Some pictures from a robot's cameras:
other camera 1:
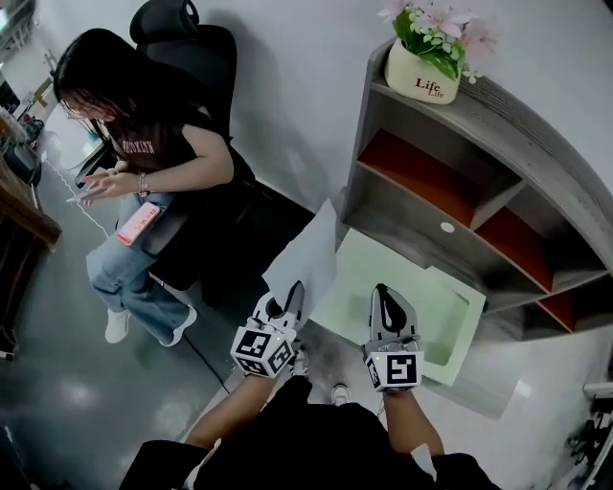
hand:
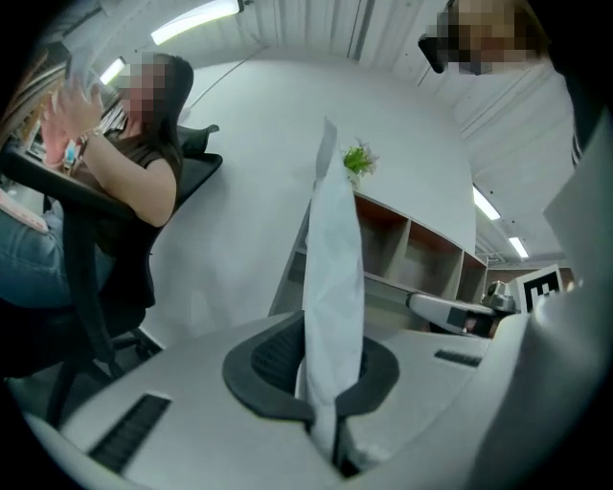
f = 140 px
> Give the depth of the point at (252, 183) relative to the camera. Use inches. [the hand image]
21.3 in.
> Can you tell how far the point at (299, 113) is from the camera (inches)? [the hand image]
23.9 in.
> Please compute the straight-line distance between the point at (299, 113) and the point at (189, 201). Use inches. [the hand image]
27.4 in.
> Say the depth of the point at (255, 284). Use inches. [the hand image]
19.1 in.
